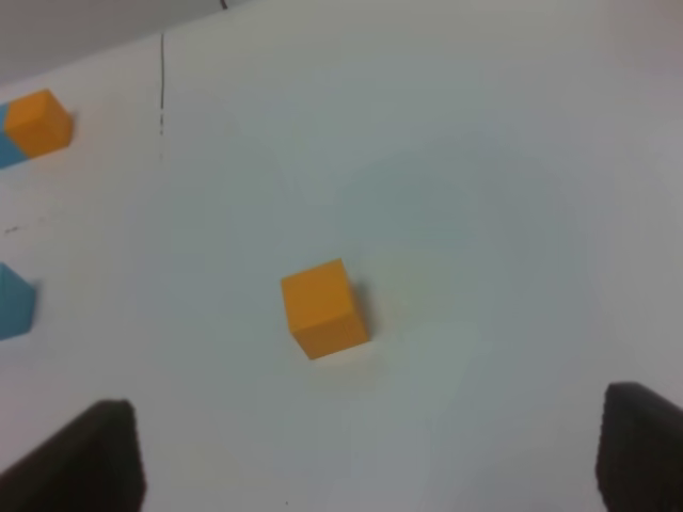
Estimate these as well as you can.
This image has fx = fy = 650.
**What's the depth to the template near column 40, row 122? Measure in inches.**
22.6 inches.

**camera distance: the white table near column 480, row 213 less than the orange cube near column 322, row 307? True or false?**
False

**need distance the spot at pixel column 207, row 280 to the spot at pixel column 31, row 431
Measure in inches.**
Somewhere around 5.8 inches.

**Work out which of the blue cube near column 13, row 304 and the spot at pixel column 177, row 18 is closer to the camera.**
The blue cube near column 13, row 304 sits closer.

